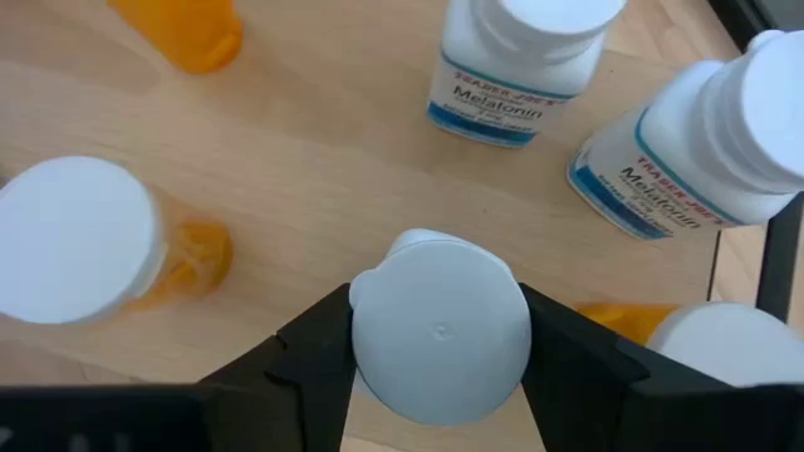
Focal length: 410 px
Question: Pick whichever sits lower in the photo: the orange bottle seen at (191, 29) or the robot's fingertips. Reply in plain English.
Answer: In the photo, the robot's fingertips appear lower than the orange bottle seen at (191, 29).

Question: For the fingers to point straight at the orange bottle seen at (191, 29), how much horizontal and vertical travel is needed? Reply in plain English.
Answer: Move 90 millimetres to the left and 72 millimetres up to align with the orange bottle seen at (191, 29).

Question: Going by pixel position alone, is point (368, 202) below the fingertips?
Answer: No.

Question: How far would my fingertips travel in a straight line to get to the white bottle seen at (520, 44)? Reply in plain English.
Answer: Close to 71 millimetres.

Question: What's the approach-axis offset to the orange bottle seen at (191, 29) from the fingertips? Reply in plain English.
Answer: Something like 76 millimetres.

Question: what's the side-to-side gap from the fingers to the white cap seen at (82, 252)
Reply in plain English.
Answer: About 93 millimetres to the left.

